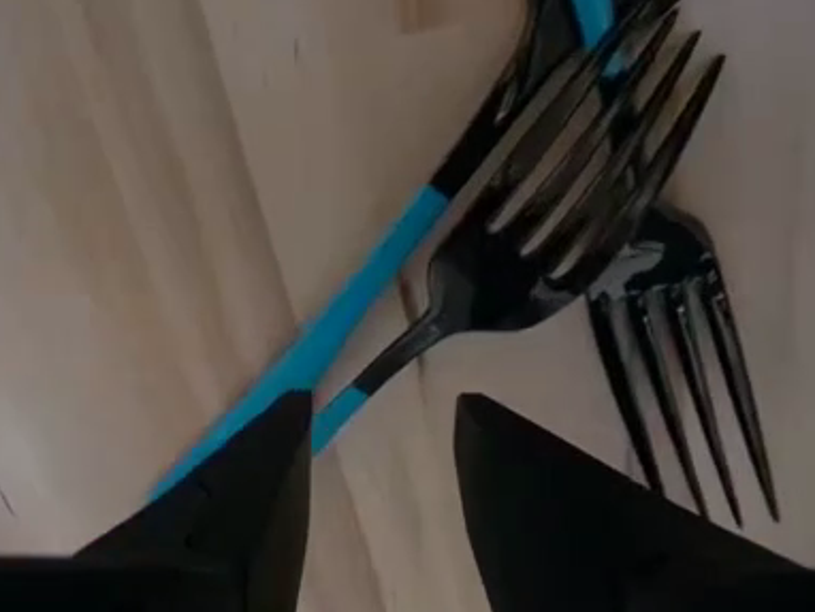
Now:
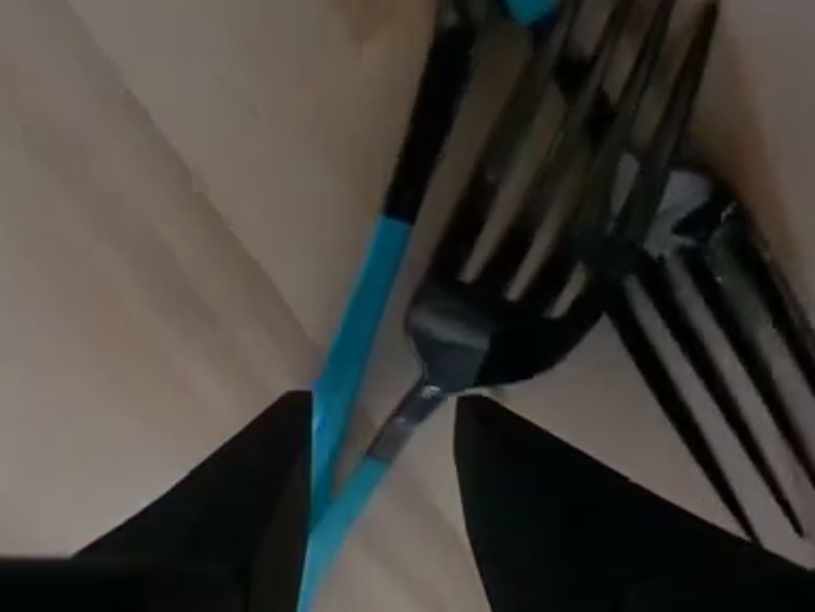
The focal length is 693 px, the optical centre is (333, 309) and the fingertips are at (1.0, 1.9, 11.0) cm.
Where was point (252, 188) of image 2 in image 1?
[285, 131]
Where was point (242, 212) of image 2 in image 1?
[267, 149]
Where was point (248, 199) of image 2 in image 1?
[277, 139]
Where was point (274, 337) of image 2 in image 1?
[257, 267]
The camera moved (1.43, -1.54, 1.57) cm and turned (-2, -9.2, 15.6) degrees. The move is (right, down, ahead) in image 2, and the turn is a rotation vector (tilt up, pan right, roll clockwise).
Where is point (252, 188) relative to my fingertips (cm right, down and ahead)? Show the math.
Same point in image 1: (285, 131)
Lens distortion: small
With the camera's turn undone = (285, 131) rotated by (2, 9.2, -15.6) degrees = (345, 110)
Disparity in x = 345 - 252 = 93 px
Pixels from centre = 345 - 333 = 12 px
Depth = (focal length * move right - pixels from centre * move ahead) / disparity = (693 * 1.43 - 12 * 1.57) / 93 = (990.99 - 18.84) / 93 = 972.15 / 93 = 10.5 cm
Right of the camera = (x - centre x) * depth / focal length = (252 - 333) * 10.5 / 693 = -1.2 cm
Down from the camera = (y - centre y) * depth / focal length = (188 - 309) * 10.5 / 693 = -1.8 cm
Offset = (right, down, depth) - fingertips = (-1.2, -1.8, 10.5) - (1.0, 1.9, 11.0) = (-2.2, -3.7, -0.5) cm
Would the fingertips close on that exact spot? no
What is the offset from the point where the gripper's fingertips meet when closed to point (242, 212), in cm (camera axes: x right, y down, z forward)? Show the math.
Same point in image 1: (267, 149)
Lens distortion: small
With the camera's turn undone = (267, 149) rotated by (2, 9.2, -15.6) degrees = (333, 134)
Disparity in x = 333 - 242 = 91 px
Pixels from centre = 333 - 333 = 0 px
Depth = (focal length * move right - pixels from centre * move ahead) / disparity = (693 * 1.43 - 0 * 1.57) / 91 = (990.99 - 0) / 91 = 990.99 / 91 = 10.9 cm
Right of the camera = (x - centre x) * depth / focal length = (242 - 333) * 10.9 / 693 = -1.4 cm
Down from the camera = (y - centre y) * depth / focal length = (212 - 309) * 10.9 / 693 = -1.5 cm
Offset = (right, down, depth) - fingertips = (-1.4, -1.5, 10.9) - (1.0, 1.9, 11.0) = (-2.4, -3.4, -0.1) cm
Would the fingertips close on that exact spot? no
